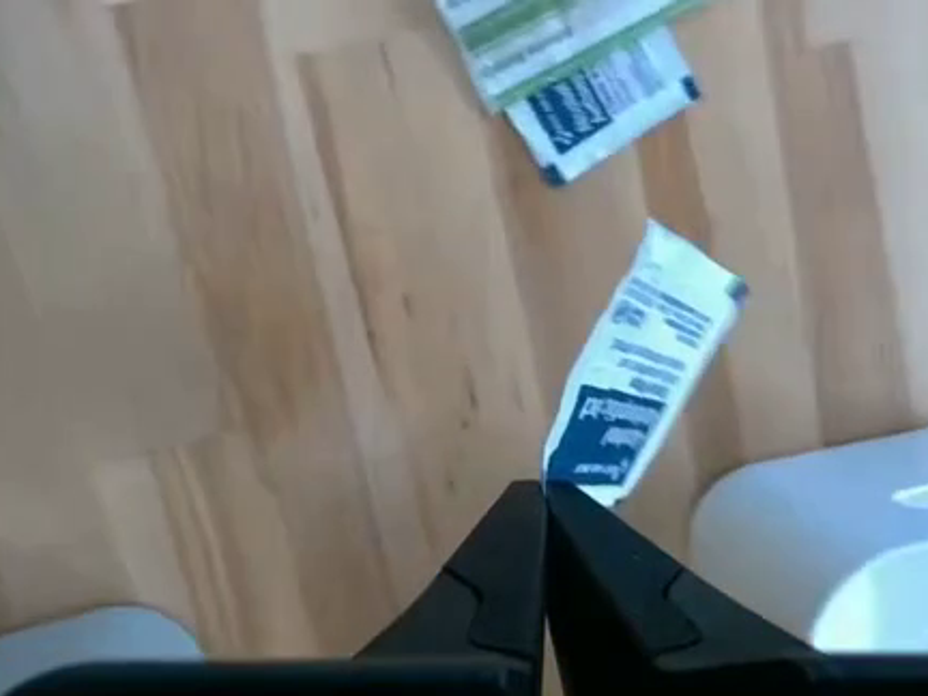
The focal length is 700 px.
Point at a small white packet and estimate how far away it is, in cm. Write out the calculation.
Position in the image: (596, 108)
Endpoints: (529, 149), (685, 63)
Size in the image = sqrt((685 - 529)^2 + (149 - 63)^2) = 178 px
Actual size: about 5.4 cm
Distance from the camera = focal length * actual size / size in the image = 700 * 5.4 / 178 = 21.2 cm
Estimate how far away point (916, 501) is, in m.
0.192
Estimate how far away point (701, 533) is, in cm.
23.7
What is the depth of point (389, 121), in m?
0.199
